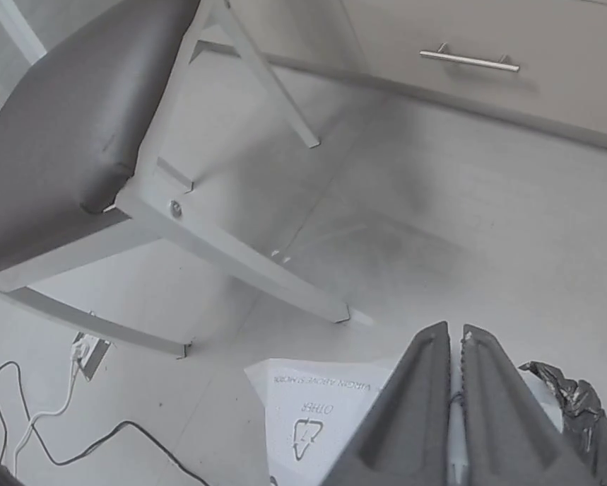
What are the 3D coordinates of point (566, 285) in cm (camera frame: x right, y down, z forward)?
(37.3, 8.4, 45.6)

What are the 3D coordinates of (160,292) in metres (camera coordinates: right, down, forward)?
(-0.307, 0.111, 0.829)

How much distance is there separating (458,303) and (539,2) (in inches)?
17.29

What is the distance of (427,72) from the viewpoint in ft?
1.750

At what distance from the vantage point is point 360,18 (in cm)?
51.8

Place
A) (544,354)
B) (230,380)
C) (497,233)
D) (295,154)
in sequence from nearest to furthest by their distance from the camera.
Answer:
(544,354)
(497,233)
(230,380)
(295,154)

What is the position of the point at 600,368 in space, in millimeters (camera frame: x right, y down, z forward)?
(379, 204, 398)

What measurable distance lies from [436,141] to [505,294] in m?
0.320

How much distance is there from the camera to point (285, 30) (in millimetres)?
691

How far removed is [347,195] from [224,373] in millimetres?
390

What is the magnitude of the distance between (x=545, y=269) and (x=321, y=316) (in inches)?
13.67

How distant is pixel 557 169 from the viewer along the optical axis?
0.514m

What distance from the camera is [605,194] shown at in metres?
0.458

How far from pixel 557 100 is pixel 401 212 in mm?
328

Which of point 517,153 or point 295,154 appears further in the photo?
point 295,154

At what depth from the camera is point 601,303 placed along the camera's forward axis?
0.420 meters

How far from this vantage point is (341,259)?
2.155ft

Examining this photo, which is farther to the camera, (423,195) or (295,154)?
(295,154)

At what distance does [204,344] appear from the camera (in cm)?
72.6

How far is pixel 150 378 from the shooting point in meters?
0.761

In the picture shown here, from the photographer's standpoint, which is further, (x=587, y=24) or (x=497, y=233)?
(x=497, y=233)

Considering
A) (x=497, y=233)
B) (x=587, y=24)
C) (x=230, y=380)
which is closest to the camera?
(x=587, y=24)

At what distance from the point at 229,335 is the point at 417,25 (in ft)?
2.008
